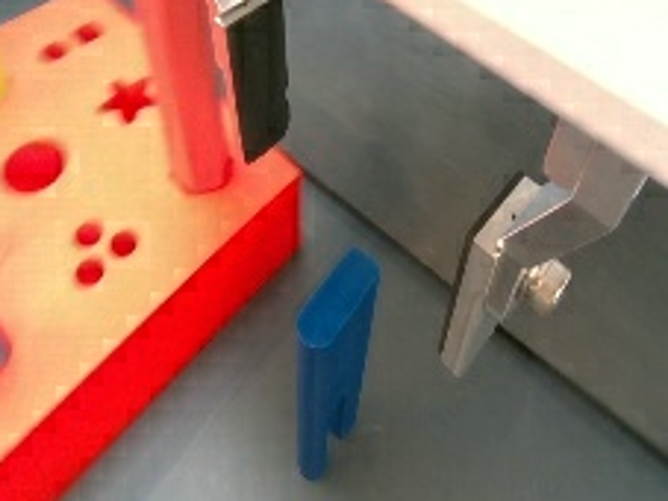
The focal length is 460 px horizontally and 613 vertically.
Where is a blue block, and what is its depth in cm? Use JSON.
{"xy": [334, 328], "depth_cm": 16.6}
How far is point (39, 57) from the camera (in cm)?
30.8
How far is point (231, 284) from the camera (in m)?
0.267
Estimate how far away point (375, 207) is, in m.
0.313
